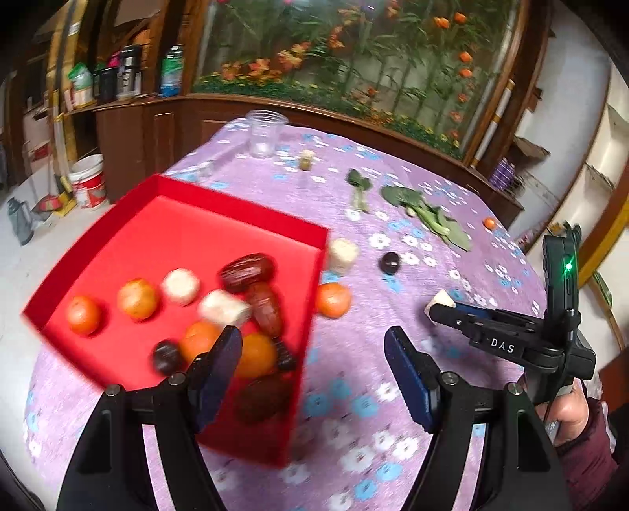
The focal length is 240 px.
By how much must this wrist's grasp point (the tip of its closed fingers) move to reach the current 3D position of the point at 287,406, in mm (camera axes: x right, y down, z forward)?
(-18, 64, 17)

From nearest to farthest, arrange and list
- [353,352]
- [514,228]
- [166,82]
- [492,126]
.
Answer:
[353,352]
[166,82]
[492,126]
[514,228]

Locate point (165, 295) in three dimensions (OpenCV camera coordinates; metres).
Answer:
(-0.132, 0.027, 0.184)

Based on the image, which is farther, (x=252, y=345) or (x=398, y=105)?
(x=398, y=105)

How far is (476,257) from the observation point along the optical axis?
399mm

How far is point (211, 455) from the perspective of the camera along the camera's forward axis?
115 millimetres

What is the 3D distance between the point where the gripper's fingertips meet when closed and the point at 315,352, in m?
0.078

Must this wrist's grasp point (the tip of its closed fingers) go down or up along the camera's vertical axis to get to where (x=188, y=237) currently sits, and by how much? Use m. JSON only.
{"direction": "up", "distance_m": 0.065}

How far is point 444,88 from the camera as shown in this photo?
3.353ft

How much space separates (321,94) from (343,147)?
80.4cm

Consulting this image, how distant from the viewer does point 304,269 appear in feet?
0.844

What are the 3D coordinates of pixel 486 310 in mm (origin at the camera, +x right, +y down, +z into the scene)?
(189, 49, 211)

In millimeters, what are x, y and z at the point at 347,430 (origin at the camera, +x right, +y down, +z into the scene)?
(26, 127, 152)

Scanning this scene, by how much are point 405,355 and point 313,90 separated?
142.6cm

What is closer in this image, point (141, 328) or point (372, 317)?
point (141, 328)

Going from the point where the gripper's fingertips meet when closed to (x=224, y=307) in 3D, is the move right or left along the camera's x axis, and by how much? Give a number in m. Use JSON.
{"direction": "left", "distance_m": 0.066}

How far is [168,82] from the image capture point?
87.0cm

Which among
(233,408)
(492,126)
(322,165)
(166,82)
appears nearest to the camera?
(233,408)

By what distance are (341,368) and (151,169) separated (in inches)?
61.70

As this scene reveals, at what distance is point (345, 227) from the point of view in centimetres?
33.5

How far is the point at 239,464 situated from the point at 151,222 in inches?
10.09

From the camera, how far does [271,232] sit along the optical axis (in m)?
0.278

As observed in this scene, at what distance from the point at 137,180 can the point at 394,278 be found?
1.601 meters

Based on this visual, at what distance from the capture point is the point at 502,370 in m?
0.223

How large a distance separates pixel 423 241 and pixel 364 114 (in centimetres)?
114.9

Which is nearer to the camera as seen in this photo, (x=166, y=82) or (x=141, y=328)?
(x=141, y=328)

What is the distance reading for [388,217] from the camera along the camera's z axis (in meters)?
0.389
